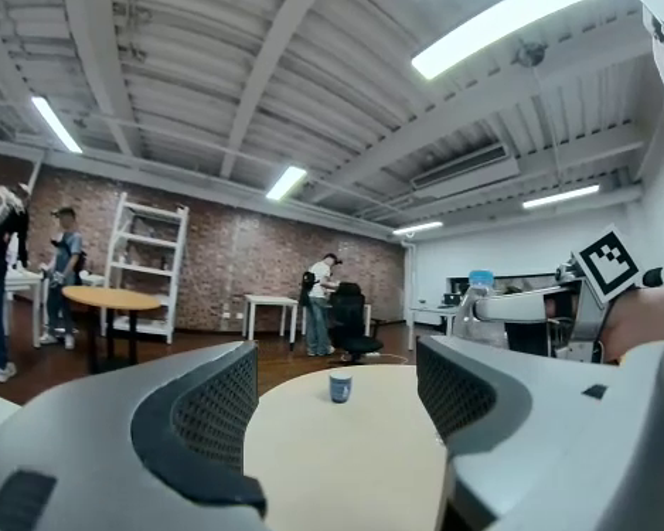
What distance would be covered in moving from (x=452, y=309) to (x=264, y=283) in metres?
3.57

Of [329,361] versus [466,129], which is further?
[329,361]

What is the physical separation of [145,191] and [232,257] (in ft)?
6.62

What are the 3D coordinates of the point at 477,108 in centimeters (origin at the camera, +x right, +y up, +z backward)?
(138.6, 144.2, -143.5)

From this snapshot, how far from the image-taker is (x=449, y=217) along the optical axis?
16.848ft

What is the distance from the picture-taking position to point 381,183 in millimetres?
3799

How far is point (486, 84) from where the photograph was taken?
1.29 m

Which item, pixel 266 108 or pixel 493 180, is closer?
pixel 266 108

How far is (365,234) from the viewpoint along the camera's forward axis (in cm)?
575.1

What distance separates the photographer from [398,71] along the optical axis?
1438 millimetres

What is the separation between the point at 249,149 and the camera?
2.89 m

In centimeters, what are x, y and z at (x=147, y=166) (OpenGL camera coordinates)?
(-315.3, 156.4, -273.2)

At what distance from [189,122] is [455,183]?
401.0 centimetres

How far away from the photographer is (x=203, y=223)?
139.84 inches

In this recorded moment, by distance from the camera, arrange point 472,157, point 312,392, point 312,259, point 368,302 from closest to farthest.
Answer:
point 312,392, point 472,157, point 312,259, point 368,302

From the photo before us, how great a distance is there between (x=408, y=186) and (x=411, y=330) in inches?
108.86

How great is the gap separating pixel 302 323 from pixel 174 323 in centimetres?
248.4

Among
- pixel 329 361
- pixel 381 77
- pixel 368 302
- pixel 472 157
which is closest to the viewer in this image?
pixel 381 77

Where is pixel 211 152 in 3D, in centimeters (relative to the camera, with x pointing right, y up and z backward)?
(-197.8, 178.0, -290.6)

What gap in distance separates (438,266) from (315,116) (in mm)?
5233

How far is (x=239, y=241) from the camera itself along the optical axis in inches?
154.87

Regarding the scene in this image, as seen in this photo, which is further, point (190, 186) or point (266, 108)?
point (190, 186)

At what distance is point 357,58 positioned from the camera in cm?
134.9
